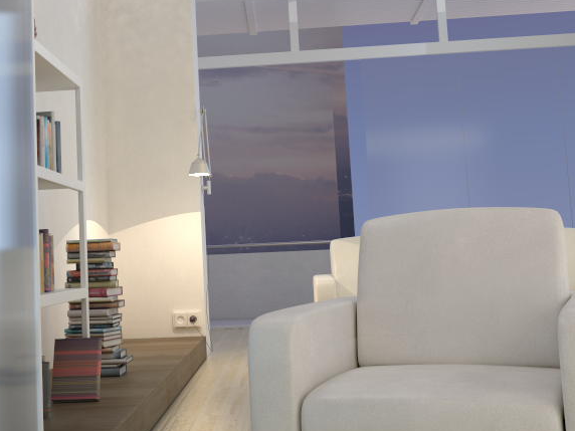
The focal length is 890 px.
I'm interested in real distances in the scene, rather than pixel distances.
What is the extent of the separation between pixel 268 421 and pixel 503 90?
7.56 meters

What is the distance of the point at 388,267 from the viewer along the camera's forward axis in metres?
2.92

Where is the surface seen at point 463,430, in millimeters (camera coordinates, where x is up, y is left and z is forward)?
(-510, -416, 2217)

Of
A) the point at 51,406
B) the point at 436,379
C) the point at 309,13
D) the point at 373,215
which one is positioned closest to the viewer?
the point at 436,379

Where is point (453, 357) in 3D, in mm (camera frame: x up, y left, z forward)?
(-422, -494, 2773)

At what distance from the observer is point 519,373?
8.25 ft

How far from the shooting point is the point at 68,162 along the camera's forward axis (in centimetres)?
551

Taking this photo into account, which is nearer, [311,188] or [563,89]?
[563,89]

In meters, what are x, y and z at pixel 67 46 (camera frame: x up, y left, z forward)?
(1.09, 1.41, 5.60)

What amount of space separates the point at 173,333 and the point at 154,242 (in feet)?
2.25

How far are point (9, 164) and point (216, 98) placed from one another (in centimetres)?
1286

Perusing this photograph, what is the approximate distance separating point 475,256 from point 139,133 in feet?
14.2

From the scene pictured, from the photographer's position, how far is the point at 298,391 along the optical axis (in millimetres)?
2397

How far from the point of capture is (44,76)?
360 cm

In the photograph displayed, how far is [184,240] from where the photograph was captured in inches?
264

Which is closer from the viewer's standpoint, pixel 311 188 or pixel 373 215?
pixel 373 215

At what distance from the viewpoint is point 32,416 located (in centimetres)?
220

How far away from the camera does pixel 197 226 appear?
264 inches

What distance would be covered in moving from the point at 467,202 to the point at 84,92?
4.65m

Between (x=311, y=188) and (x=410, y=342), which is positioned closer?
(x=410, y=342)

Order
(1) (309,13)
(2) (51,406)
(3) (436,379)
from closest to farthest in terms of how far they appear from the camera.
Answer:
1. (3) (436,379)
2. (2) (51,406)
3. (1) (309,13)

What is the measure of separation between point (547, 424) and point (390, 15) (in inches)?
351

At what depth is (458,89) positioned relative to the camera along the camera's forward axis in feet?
30.7
